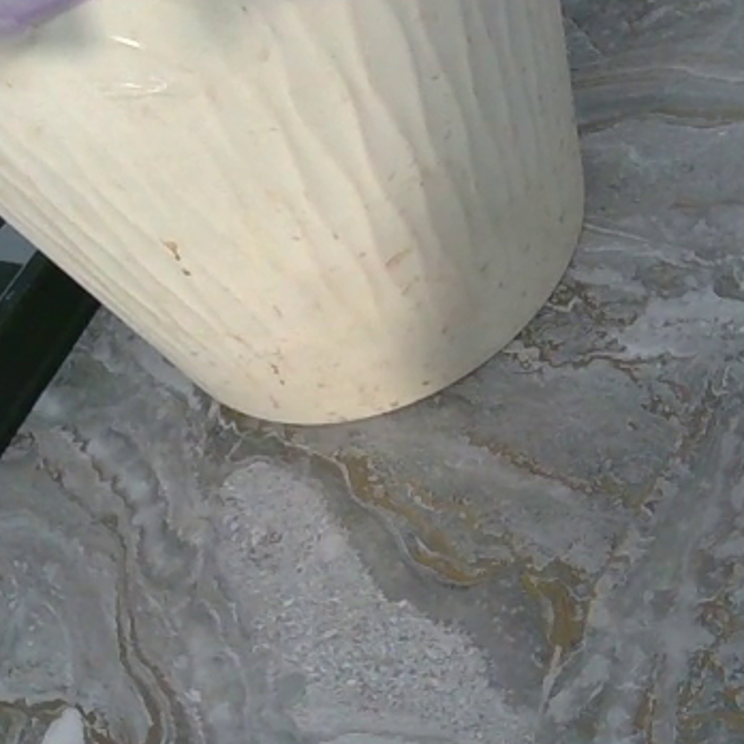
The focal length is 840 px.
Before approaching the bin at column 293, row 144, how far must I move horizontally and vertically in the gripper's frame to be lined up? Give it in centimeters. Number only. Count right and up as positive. [-2.5, 3.4]
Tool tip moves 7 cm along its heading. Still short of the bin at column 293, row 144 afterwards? Yes.
